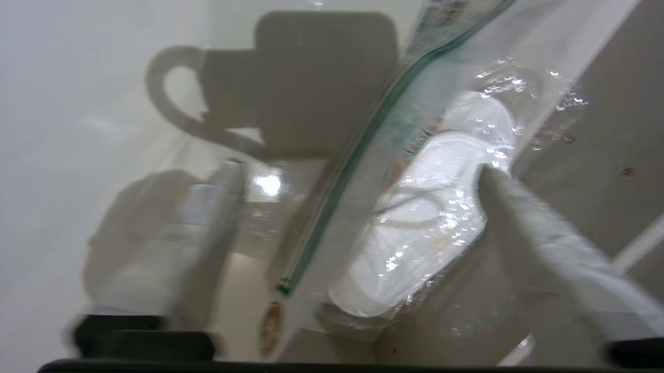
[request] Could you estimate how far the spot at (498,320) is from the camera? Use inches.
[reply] 12.2 in
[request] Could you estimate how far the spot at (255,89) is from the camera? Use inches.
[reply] 10.7 in
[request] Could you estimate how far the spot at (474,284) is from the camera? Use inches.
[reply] 13.9 in
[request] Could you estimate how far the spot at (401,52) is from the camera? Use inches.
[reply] 10.9 in
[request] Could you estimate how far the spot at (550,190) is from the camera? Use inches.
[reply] 11.8 in
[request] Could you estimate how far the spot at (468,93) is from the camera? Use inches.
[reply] 10.9 in
